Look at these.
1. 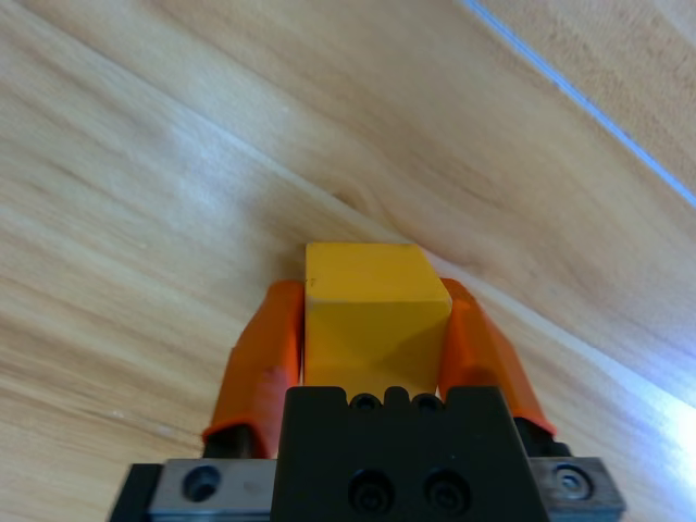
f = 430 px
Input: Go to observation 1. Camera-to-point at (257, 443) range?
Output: 8.7 cm
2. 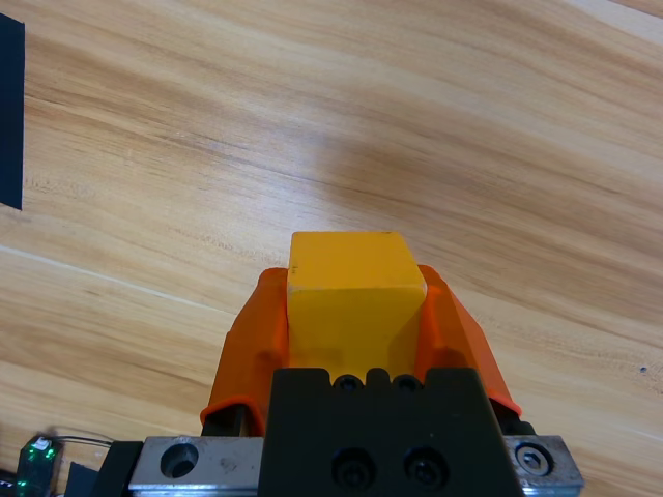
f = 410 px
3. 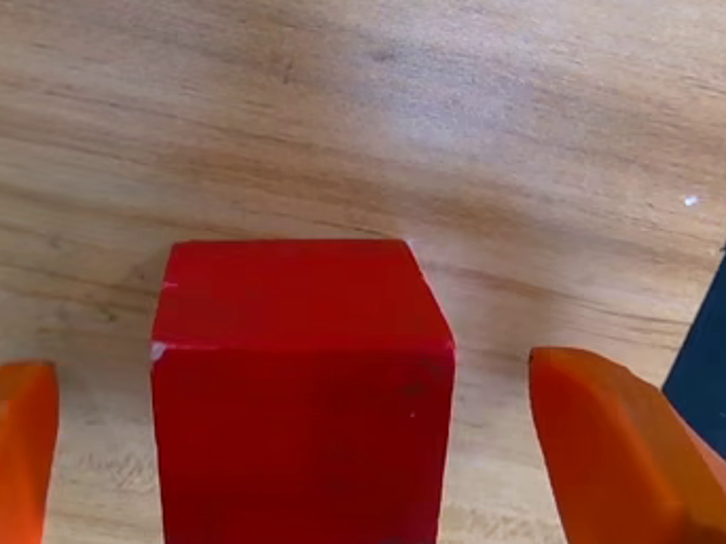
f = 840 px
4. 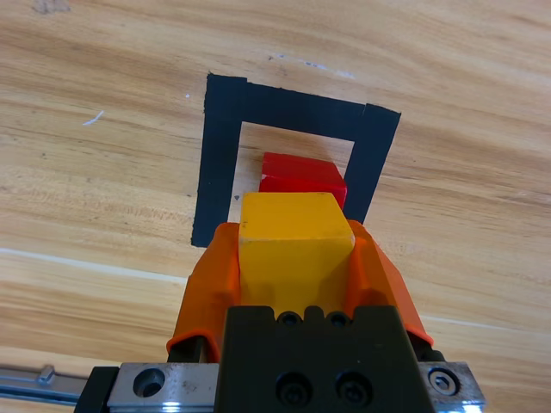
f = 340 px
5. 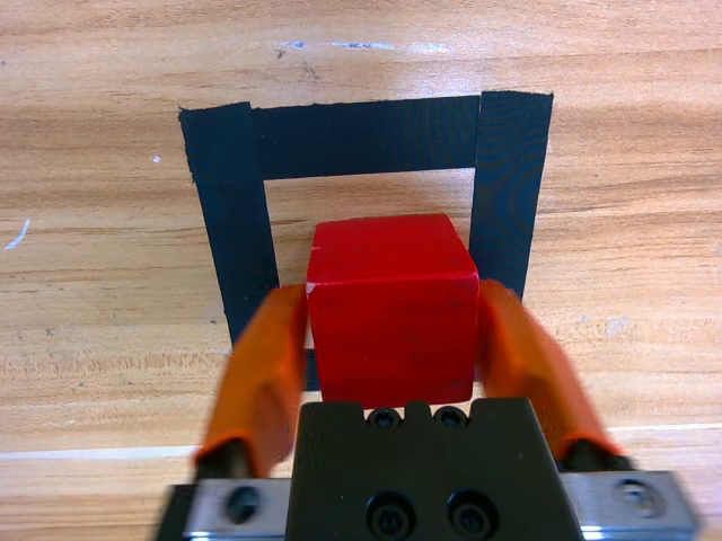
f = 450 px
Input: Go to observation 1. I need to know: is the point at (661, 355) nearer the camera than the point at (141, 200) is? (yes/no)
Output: no
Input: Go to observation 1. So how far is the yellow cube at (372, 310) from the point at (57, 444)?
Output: 14.5 cm
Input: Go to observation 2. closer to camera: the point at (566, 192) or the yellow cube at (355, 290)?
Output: the yellow cube at (355, 290)
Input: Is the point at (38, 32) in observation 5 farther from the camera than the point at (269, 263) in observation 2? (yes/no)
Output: no
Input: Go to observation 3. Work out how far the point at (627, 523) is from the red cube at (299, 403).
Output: 4.5 cm
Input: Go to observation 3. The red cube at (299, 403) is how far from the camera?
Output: 10.6 cm
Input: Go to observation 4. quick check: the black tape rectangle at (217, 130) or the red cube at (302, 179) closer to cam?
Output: the red cube
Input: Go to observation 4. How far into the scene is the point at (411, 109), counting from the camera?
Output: 17.7 cm
